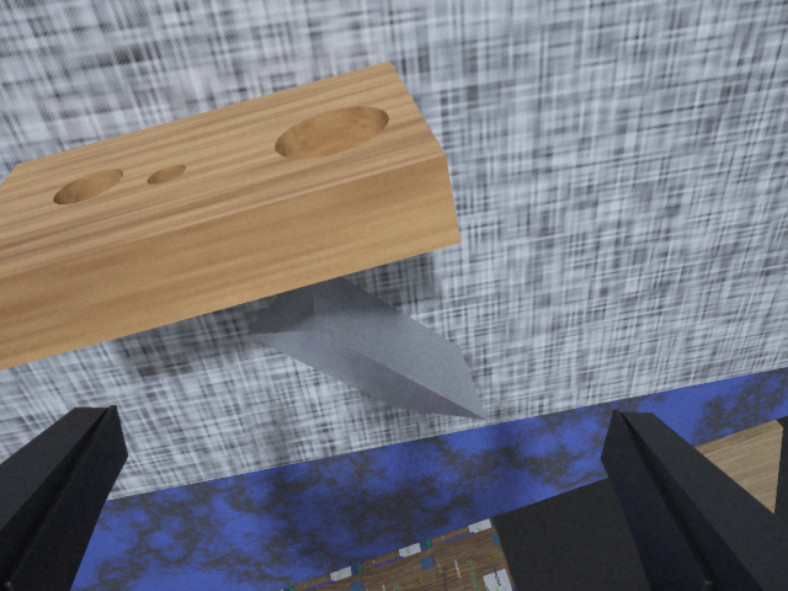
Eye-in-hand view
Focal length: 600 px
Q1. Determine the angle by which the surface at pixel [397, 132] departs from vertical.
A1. 0 deg

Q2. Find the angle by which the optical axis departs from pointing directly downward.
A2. 37 deg

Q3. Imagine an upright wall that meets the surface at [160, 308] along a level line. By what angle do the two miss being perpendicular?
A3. 0 deg

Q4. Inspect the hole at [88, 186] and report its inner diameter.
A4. 0.018 m

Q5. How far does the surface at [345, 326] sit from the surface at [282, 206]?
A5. 0.078 m

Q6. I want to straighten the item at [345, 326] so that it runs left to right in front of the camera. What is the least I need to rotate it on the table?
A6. 40 deg

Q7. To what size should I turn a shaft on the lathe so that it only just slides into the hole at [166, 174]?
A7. 0.010 m

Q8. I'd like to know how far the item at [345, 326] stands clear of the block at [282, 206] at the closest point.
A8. 0.037 m

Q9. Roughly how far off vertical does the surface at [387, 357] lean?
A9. 0 deg

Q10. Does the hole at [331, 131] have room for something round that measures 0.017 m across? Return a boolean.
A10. true

